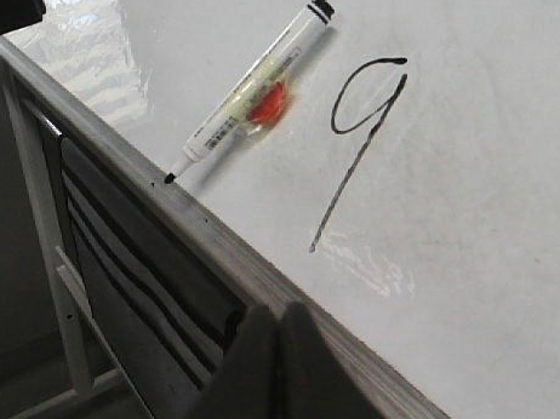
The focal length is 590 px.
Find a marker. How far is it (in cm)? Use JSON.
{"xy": [266, 76], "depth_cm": 33.5}
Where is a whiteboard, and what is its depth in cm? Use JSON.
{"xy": [486, 253], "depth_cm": 24.3}
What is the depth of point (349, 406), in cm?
7.6
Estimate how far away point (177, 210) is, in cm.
36.9
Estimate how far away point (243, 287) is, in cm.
30.8
